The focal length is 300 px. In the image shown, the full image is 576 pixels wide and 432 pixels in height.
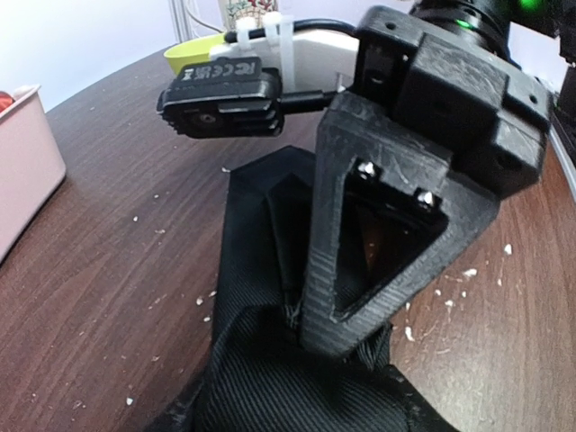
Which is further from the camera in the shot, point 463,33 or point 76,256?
point 76,256

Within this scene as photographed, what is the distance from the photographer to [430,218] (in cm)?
9.6

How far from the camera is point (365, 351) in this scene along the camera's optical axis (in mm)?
90

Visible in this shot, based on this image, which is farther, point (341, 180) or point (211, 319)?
point (211, 319)

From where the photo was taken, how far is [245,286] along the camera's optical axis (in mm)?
119

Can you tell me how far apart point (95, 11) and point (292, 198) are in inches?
24.32

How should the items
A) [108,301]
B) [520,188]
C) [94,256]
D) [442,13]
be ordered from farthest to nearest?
[94,256]
[108,301]
[442,13]
[520,188]

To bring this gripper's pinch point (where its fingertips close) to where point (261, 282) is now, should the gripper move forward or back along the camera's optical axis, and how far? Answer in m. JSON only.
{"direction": "forward", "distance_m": 0.026}

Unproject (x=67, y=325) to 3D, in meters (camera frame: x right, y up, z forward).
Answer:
(-0.116, -0.051, 0.117)

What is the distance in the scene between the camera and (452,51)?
0.217 feet

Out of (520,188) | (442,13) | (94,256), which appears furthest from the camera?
(94,256)

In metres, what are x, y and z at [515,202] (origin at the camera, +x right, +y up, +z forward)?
(0.141, 0.014, 0.160)

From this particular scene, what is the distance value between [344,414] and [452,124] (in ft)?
0.273

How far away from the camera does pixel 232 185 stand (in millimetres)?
178

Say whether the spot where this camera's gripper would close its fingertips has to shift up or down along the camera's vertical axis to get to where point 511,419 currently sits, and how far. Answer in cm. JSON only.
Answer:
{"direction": "down", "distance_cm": 2.2}

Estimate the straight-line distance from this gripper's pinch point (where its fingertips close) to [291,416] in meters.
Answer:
0.034

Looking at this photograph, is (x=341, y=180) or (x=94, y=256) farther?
(x=94, y=256)

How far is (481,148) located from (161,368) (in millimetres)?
137

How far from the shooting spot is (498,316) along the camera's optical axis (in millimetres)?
111

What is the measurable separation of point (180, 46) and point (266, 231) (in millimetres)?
305

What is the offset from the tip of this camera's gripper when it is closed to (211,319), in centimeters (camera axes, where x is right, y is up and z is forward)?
(-3.7, 1.3, 2.8)

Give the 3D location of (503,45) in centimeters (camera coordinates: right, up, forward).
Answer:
(9.1, 7.8, 9.5)

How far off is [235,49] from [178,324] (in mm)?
119

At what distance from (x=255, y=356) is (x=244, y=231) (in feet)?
0.252

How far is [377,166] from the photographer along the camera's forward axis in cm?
9.1

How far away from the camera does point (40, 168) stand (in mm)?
174

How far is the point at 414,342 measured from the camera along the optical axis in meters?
0.109
